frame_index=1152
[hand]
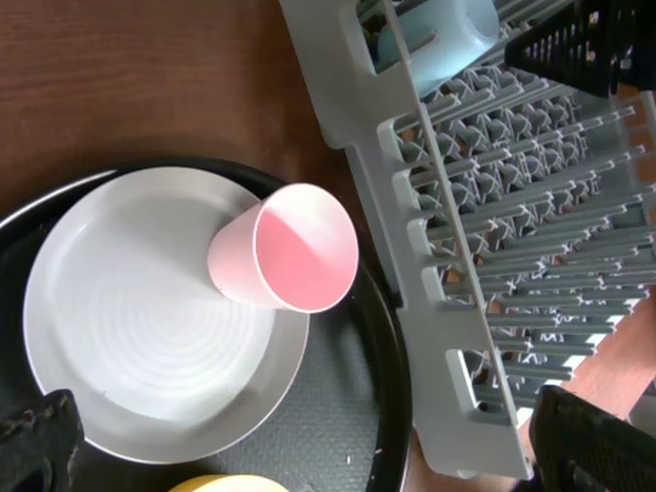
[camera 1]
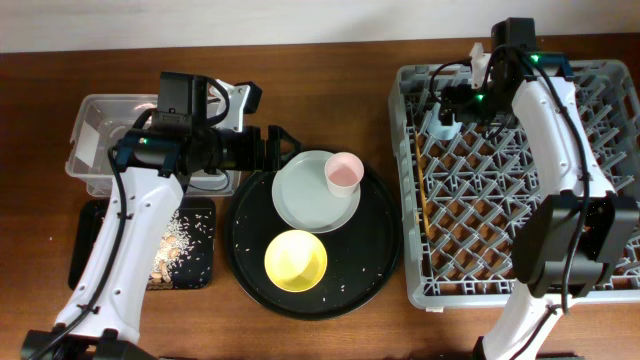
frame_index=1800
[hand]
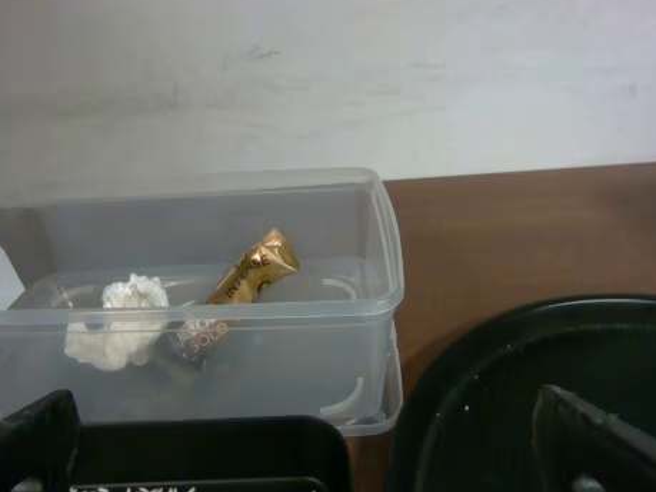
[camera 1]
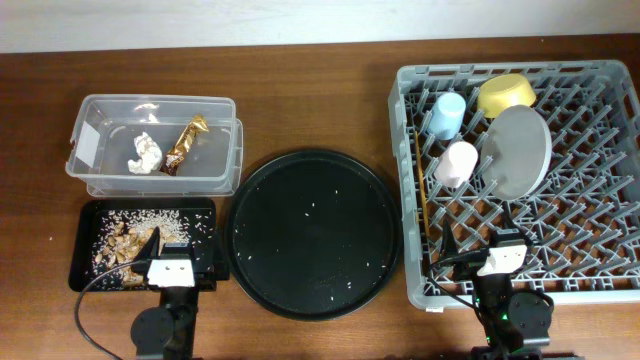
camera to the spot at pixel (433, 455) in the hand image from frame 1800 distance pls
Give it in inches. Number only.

10.6

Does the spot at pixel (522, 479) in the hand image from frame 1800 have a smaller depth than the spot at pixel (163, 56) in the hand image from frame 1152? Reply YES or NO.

YES.

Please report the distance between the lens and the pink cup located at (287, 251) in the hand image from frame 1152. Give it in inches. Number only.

12.7

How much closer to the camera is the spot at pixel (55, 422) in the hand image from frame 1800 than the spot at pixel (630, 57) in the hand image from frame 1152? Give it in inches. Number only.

8.1

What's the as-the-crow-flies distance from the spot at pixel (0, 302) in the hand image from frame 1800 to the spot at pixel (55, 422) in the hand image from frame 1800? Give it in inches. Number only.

13.8

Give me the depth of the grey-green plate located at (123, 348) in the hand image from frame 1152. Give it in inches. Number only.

11.2

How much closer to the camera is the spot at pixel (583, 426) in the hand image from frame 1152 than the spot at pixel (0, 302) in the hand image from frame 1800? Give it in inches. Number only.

11.1

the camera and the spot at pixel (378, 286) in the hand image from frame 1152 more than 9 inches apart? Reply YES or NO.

YES.

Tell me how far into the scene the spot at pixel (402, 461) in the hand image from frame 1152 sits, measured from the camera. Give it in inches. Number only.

15.4

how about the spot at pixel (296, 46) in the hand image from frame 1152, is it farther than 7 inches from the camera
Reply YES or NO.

YES.

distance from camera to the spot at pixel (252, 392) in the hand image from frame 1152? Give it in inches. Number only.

13.0

